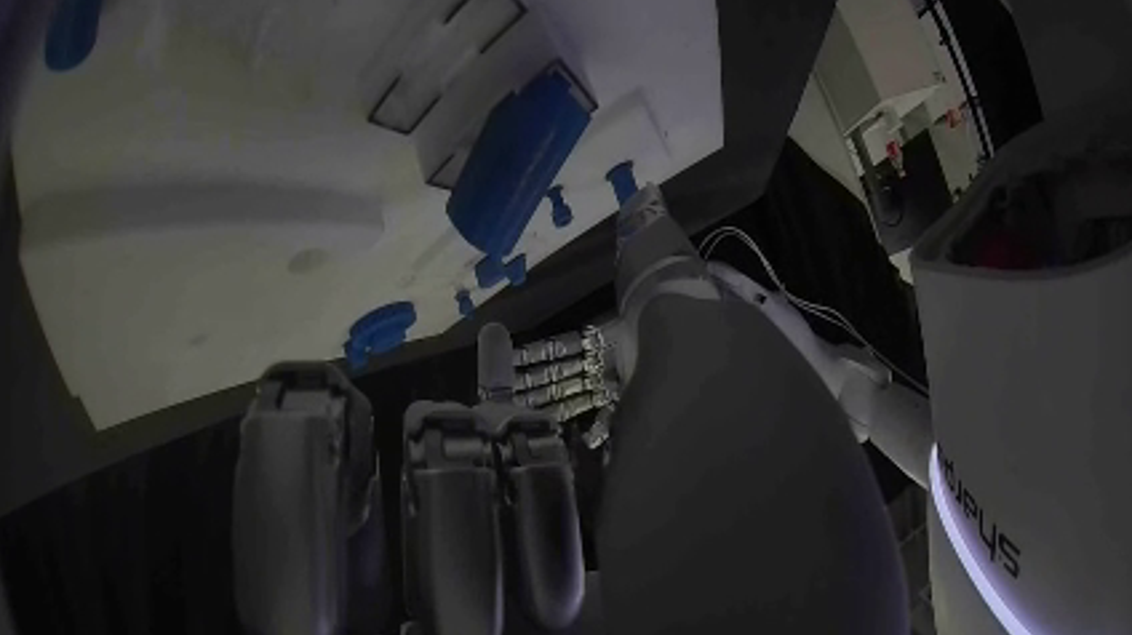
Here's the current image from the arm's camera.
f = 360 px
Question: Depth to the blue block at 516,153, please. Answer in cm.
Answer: roughly 11.5 centimeters

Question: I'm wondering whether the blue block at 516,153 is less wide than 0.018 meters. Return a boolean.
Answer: false

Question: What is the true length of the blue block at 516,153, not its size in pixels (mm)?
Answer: roughly 62 millimeters

